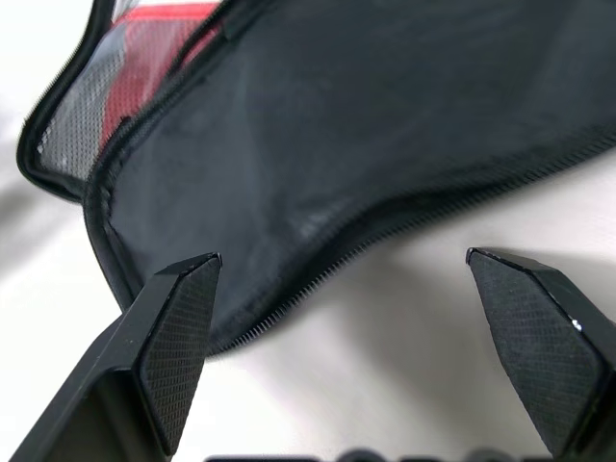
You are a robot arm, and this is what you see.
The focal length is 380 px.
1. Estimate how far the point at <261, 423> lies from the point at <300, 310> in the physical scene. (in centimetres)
3.7 centimetres
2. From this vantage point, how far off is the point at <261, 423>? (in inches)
4.6 inches
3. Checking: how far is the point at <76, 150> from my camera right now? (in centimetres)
22.5 centimetres
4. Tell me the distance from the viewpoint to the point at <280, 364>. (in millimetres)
122 millimetres
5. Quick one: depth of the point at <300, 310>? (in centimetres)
12.5 centimetres
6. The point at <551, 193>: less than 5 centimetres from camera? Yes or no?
No
